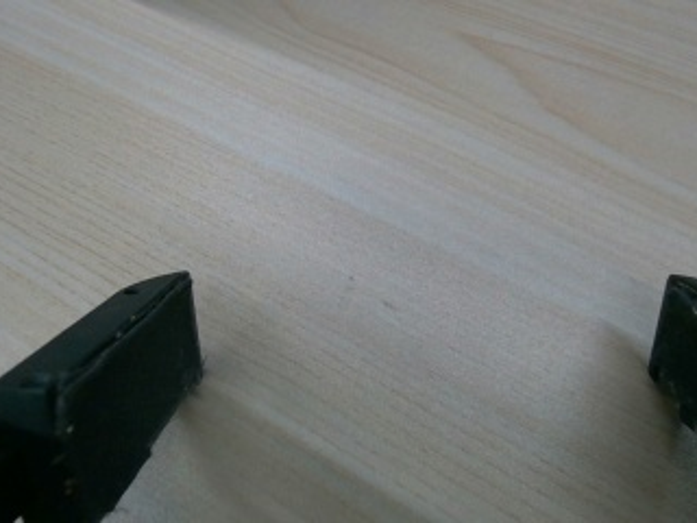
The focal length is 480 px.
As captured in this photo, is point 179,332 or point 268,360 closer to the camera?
point 179,332

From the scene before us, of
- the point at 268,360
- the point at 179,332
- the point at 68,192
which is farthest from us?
the point at 68,192

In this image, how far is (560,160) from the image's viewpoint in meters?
0.118

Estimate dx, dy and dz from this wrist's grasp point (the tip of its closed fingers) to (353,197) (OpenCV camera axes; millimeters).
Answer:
(-15, -22, 6)

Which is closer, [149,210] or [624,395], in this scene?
[624,395]

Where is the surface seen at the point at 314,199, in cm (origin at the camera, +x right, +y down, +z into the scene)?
(-0.8, -1.5, 11.8)

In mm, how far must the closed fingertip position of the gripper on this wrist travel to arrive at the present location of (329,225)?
26

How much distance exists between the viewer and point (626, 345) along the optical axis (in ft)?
0.314

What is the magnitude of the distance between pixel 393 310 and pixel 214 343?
0.039 metres

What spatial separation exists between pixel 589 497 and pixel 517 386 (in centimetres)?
2.3

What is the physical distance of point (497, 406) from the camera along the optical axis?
3.63 inches

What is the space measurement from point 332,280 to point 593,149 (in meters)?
0.077

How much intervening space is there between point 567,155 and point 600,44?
46 millimetres

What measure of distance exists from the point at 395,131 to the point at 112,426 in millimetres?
95

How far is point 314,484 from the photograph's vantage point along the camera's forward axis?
0.089m

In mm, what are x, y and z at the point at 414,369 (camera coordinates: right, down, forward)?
(14, 22, 97)

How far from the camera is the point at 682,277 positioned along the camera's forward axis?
7.7 centimetres

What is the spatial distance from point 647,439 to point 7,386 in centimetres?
10.3

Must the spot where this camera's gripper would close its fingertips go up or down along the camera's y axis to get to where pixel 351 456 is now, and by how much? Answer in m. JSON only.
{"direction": "down", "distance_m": 0.031}

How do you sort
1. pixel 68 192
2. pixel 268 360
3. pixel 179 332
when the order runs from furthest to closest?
pixel 68 192 → pixel 268 360 → pixel 179 332

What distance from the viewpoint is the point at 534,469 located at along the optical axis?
8.6 cm

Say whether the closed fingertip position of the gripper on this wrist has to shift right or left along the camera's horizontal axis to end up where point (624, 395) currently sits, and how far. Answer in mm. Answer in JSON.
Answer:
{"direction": "right", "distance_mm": 38}

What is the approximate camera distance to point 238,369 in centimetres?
10.0

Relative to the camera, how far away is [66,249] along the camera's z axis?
116 millimetres

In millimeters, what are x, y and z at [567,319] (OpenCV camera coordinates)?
(47, 12, 99)

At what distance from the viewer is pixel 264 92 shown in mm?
136

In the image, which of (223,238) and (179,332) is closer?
(179,332)
